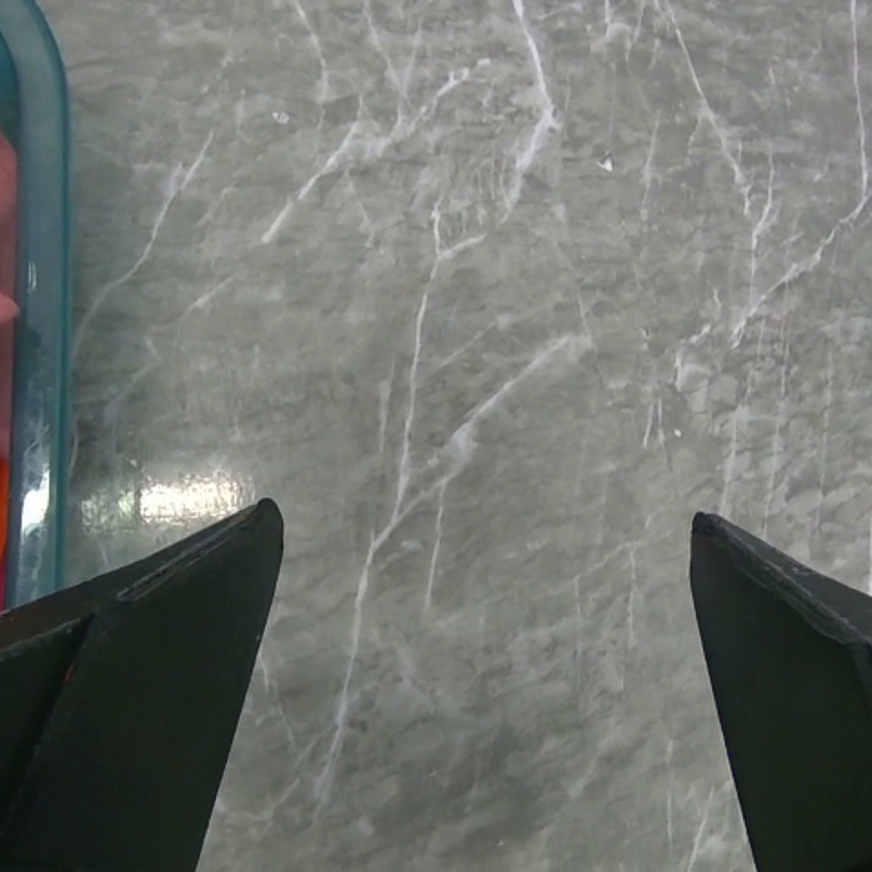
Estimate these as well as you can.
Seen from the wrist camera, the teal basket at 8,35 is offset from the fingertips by 16.1 centimetres to the left.
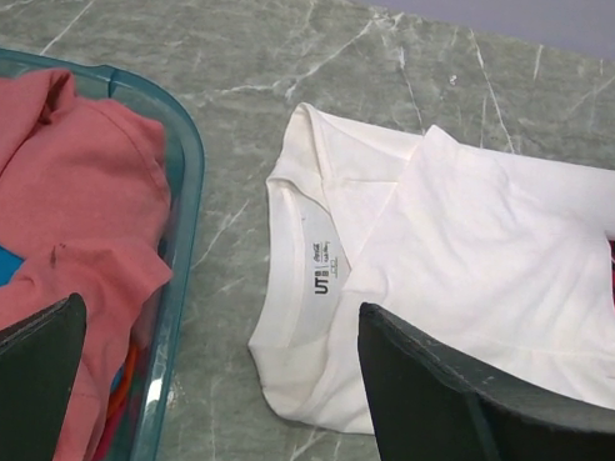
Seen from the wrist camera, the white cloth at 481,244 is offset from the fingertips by 22.1 centimetres to the right.
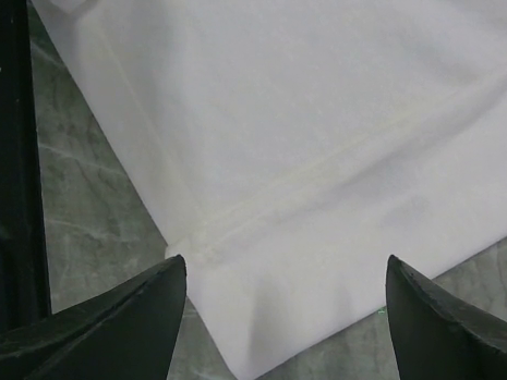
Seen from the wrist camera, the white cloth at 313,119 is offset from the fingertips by 1.2 centimetres to the right.
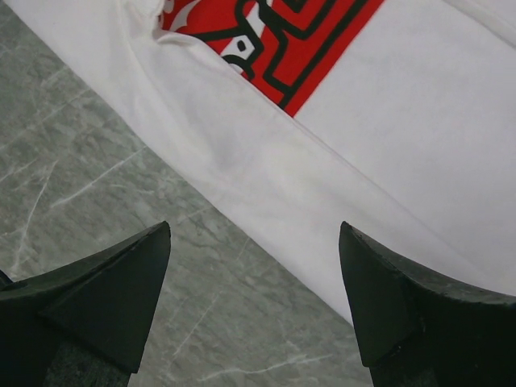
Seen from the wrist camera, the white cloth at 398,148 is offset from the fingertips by 10.5 centimetres to the right.
